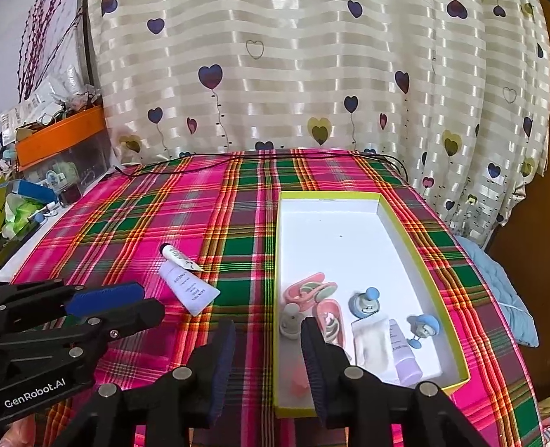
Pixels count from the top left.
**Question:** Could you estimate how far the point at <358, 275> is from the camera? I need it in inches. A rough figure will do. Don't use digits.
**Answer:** ten inches

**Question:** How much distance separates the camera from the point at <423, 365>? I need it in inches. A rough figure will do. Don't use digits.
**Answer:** seven inches

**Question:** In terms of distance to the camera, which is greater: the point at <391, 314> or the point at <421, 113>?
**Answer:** the point at <421, 113>

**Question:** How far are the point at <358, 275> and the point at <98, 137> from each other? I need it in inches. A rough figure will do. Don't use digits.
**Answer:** thirty inches

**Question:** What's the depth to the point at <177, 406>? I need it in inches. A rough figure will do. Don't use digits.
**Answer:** two inches

